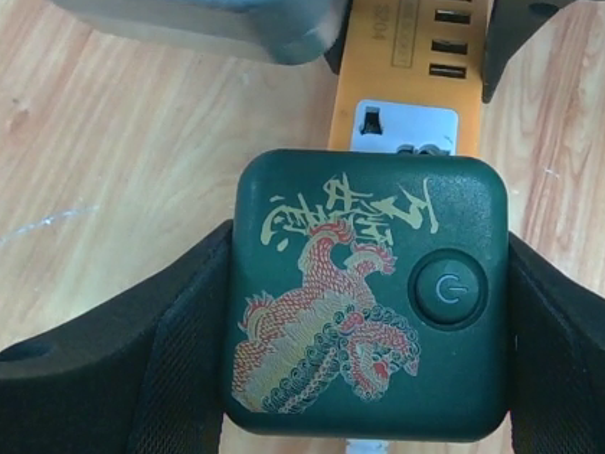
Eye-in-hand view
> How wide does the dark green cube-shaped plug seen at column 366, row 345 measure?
Just about 5 centimetres.
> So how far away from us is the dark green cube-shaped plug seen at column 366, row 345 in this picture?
Roughly 11 centimetres from the viewpoint.
